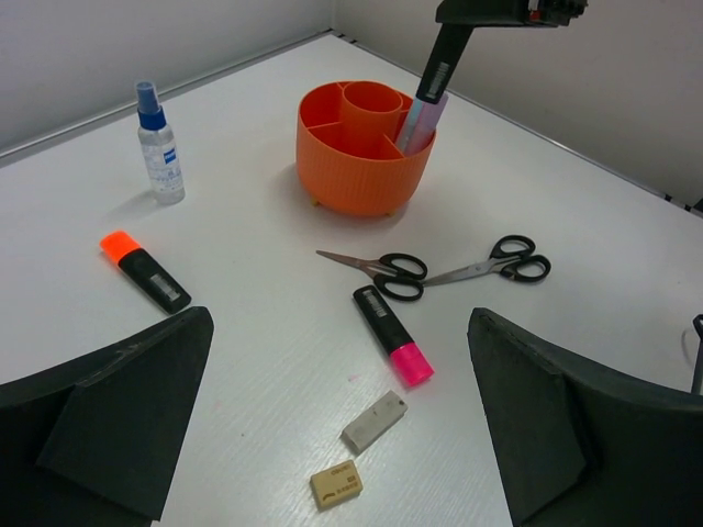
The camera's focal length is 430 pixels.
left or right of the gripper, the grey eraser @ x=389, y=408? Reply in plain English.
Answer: Hmm, right.
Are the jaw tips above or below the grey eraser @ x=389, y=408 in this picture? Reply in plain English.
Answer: In the picture, the jaw tips are above the grey eraser @ x=389, y=408.
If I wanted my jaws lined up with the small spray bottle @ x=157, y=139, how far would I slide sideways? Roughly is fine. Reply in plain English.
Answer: 18 centimetres left to line up with the small spray bottle @ x=157, y=139.
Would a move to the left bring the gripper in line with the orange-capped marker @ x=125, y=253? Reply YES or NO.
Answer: YES
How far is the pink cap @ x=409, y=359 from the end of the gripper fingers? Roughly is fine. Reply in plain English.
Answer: That's about 23 centimetres.
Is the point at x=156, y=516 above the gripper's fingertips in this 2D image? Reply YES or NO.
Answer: NO.
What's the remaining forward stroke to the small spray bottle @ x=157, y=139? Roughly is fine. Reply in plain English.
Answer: I'd say 26 centimetres.
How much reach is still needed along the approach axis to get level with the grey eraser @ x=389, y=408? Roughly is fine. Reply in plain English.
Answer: Around 5 centimetres forward.
